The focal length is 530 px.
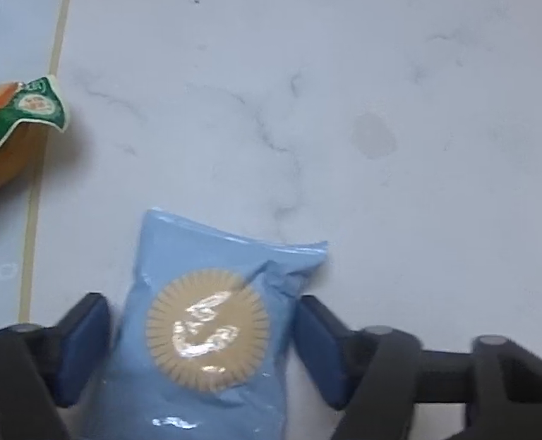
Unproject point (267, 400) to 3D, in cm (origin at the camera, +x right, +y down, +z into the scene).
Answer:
(0.0, 4.8, 13.3)

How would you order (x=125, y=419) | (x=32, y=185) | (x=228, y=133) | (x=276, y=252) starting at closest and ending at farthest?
(x=125, y=419)
(x=276, y=252)
(x=32, y=185)
(x=228, y=133)

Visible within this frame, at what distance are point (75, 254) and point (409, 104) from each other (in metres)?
0.148

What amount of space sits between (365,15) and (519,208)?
11.6 centimetres

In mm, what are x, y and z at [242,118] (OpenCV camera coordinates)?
(-11, -39, 202)

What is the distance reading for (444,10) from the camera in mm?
249

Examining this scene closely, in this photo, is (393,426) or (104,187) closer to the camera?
(393,426)

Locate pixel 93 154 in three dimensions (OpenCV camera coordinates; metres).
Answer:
(-0.066, -0.024, 0.188)

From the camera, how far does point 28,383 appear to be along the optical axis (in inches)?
2.89

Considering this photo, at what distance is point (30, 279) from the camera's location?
16.4 cm

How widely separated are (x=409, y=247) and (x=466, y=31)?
0.424 ft

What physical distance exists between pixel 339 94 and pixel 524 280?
0.107 metres

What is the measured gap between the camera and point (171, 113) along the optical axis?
20.0 centimetres

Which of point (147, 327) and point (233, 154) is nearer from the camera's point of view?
point (147, 327)

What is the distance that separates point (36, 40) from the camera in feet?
0.685

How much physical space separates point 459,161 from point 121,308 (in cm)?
14.3

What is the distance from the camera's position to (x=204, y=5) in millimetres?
229

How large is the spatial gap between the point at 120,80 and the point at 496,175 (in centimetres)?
16.2

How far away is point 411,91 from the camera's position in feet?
0.721

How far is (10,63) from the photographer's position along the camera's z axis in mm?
201

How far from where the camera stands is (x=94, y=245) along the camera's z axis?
0.565ft

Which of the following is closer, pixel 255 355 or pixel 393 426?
pixel 393 426

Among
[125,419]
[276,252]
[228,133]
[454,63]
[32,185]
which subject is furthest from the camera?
[454,63]
